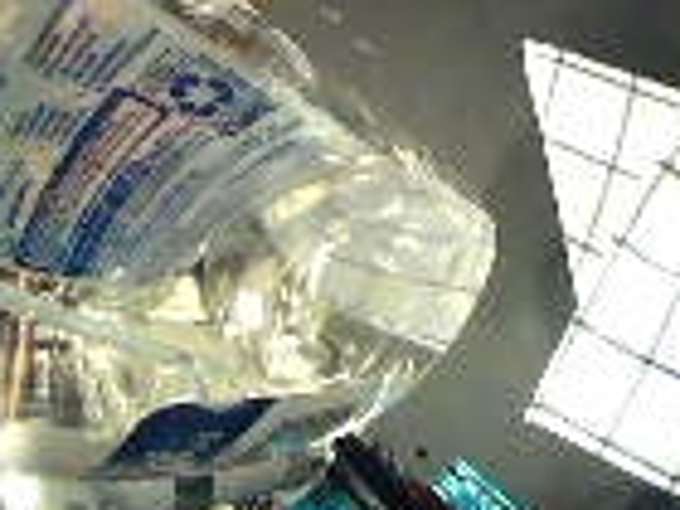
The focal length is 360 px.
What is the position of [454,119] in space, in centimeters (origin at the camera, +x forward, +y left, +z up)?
(29.3, -10.1, 11.1)

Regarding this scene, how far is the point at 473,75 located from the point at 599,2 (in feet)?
0.414

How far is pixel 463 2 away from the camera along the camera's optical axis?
0.282 metres

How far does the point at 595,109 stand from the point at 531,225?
0.093 m

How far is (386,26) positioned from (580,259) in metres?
0.299

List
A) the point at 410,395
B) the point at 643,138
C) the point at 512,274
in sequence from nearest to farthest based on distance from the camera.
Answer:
the point at 643,138
the point at 512,274
the point at 410,395

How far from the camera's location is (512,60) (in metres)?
0.257

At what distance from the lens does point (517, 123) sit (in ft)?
0.847

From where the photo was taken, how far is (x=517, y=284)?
26.0 centimetres

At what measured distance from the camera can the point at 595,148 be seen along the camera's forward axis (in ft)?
0.697

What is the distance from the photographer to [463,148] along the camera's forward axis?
288mm

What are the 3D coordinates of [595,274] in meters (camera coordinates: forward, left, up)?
(0.213, -0.158, -0.025)

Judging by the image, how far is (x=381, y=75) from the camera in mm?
344

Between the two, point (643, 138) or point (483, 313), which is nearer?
point (643, 138)

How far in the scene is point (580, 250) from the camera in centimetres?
22.4

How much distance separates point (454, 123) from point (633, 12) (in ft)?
0.582

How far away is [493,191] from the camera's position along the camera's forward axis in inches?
10.74

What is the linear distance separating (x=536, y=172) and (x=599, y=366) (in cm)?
14.0

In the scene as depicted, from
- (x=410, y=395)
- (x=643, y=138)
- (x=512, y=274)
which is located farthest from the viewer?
(x=410, y=395)

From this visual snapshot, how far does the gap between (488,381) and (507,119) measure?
200mm

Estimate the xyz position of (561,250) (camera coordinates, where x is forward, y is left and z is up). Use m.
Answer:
(0.240, -0.151, -0.007)

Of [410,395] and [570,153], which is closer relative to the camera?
[570,153]
